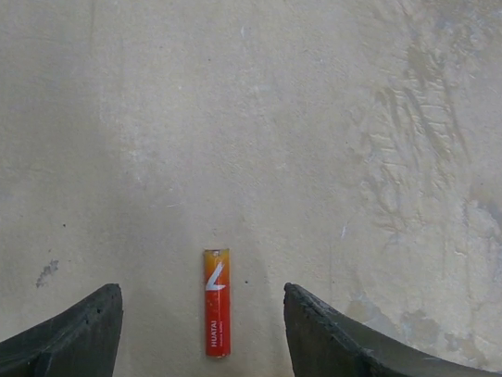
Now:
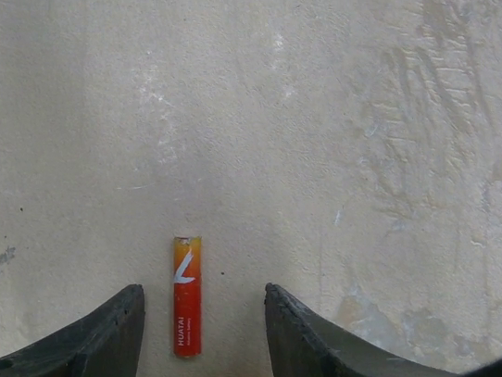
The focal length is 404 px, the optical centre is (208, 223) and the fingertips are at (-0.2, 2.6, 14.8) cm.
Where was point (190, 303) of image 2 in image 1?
[221, 308]
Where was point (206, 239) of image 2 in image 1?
[231, 251]
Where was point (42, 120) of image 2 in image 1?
[83, 145]
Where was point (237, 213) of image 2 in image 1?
[258, 228]
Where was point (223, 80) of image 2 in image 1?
[243, 112]
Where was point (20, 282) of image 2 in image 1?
[63, 292]
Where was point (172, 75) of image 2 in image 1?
[199, 107]
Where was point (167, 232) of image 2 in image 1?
[197, 245]
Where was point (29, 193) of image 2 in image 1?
[71, 210]
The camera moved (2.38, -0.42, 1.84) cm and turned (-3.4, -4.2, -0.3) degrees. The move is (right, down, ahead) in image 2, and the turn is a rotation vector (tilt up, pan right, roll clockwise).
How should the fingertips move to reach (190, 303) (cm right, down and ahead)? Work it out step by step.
Same point in image 1: (221, 308)
Lens distortion: small
Without the rotation = (221, 308) rotated by (3.4, 4.2, 0.3) degrees = (250, 284)
Disparity in x = 250 - 190 = 60 px
Pixels from centre = 250 - 208 = 42 px
Depth = (focal length × move right - pixels from centre × move ahead) / disparity = (404 × 2.38 - 42 × 1.84) / 60 = (961.52 - 77.28) / 60 = 884.24 / 60 = 14.7 cm
Right of the camera = (x - centre x) × depth / focal length = (190 - 208) × 14.7 / 404 = -0.7 cm
Down from the camera = (y - centre y) × depth / focal length = (303 - 223) × 14.7 / 404 = 2.9 cm
From the fingertips = (right, down, depth) - fingertips = (-0.7, 2.9, 14.7) - (-0.2, 2.6, 14.8) = (-0.5, 0.3, -0.1) cm
Between the fingers? yes
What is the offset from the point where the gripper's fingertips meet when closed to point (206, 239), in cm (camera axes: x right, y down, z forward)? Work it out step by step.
Same point in image 1: (231, 251)
Lens distortion: small
Without the rotation = (231, 251) rotated by (3.4, 4.2, 0.3) degrees = (261, 227)
Disparity in x = 261 - 206 = 55 px
Pixels from centre = 261 - 208 = 53 px
Depth = (focal length × move right - pixels from centre × move ahead) / disparity = (404 × 2.38 - 53 × 1.84) / 55 = (961.52 - 97.52) / 55 = 864 / 55 = 15.7 cm
Right of the camera = (x - centre x) × depth / focal length = (206 - 208) × 15.7 / 404 = -0.1 cm
Down from the camera = (y - centre y) × depth / focal length = (239 - 223) × 15.7 / 404 = 0.6 cm
From the fingertips = (right, down, depth) - fingertips = (-0.1, 0.6, 15.7) - (-0.2, 2.6, 14.8) = (0.1, -2.0, 0.9) cm
Between the fingers? no
